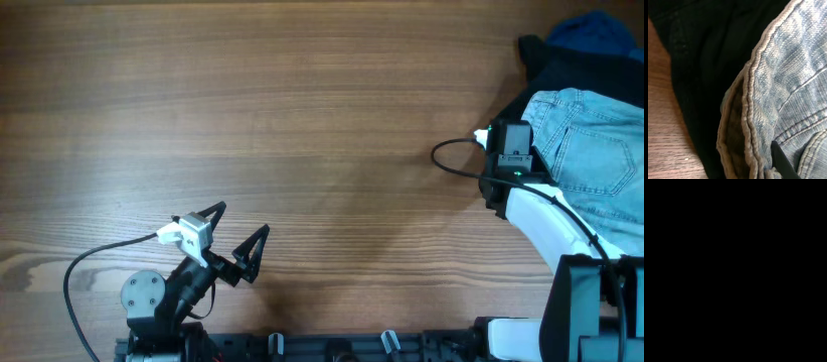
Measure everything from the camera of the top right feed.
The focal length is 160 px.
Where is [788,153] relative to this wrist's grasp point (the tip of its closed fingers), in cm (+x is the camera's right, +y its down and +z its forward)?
(3.7, 2.9, 5.9)

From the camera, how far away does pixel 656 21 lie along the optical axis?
10.8 centimetres

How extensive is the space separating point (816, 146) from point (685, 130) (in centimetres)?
12.6

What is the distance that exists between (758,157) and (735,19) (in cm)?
9.3

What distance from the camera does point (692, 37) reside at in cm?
11.5

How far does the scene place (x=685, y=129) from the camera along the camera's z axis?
13.5cm

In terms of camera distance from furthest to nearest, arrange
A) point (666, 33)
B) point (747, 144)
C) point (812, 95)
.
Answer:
point (812, 95) → point (666, 33) → point (747, 144)

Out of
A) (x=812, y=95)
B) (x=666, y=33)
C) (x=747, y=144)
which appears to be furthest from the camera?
(x=812, y=95)

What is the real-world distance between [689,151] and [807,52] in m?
0.13

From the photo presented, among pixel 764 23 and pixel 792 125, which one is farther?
pixel 792 125

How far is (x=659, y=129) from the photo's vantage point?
0.12 meters

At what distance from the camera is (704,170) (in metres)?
0.15

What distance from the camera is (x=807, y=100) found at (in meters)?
0.14

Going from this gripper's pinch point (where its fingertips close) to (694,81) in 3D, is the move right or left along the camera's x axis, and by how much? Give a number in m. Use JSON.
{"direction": "left", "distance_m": 0.044}

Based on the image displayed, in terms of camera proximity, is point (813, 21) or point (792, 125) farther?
point (792, 125)

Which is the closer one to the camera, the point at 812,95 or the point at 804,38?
the point at 804,38

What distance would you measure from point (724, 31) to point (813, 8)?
0.216 feet

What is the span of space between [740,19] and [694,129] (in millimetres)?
91

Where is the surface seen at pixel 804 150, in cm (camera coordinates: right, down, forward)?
(6.9, 6.3, 15.8)

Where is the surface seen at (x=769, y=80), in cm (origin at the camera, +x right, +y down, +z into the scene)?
(2.2, -0.6, 10.8)

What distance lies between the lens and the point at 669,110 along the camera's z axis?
12.5 centimetres

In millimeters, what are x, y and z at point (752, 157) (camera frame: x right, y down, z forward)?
(8, 34, 81)

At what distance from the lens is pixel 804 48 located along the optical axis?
11.9cm

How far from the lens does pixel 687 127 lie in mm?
134

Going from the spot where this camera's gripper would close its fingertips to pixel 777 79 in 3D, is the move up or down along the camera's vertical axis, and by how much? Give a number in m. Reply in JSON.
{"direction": "up", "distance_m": 0.042}

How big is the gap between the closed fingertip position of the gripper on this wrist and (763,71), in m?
0.05

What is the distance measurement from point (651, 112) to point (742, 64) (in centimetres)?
7.1
